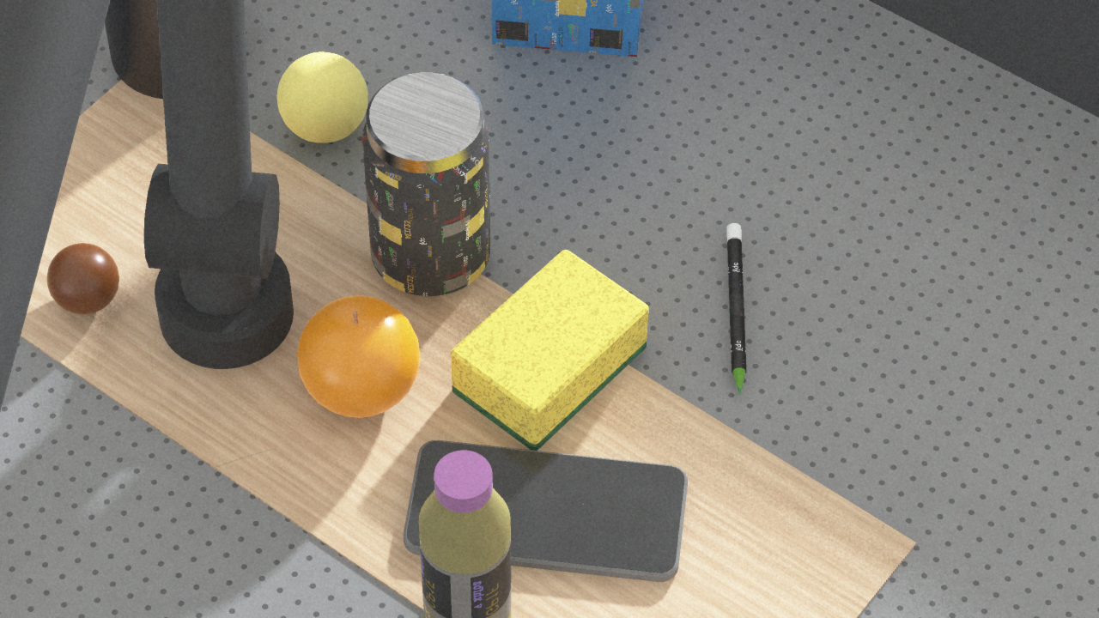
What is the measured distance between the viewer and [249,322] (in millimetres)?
1563

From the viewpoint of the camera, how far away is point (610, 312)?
5.125ft

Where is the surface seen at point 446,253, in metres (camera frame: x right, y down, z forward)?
(-0.061, -0.033, 1.581)

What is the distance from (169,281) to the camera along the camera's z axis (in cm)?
158.0

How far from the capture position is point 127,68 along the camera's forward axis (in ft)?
5.58

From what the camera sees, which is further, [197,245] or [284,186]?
[284,186]

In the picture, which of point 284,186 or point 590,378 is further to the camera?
point 284,186

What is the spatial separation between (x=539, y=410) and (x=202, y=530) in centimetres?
20.4

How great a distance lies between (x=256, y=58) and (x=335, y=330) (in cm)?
28.3

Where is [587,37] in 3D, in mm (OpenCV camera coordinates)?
(25, -176, 1728)

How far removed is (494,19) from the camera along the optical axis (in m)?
1.72

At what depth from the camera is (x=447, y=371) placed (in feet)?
5.20

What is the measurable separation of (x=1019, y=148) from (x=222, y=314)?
51.7 cm

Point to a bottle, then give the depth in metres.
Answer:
(465, 542), 1.385 metres

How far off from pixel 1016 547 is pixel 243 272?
18.35 inches

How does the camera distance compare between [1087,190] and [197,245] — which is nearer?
[197,245]

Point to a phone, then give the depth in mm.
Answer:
(574,510), 1519 mm

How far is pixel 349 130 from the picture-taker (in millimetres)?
1670

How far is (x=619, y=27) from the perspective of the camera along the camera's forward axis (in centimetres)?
171.8
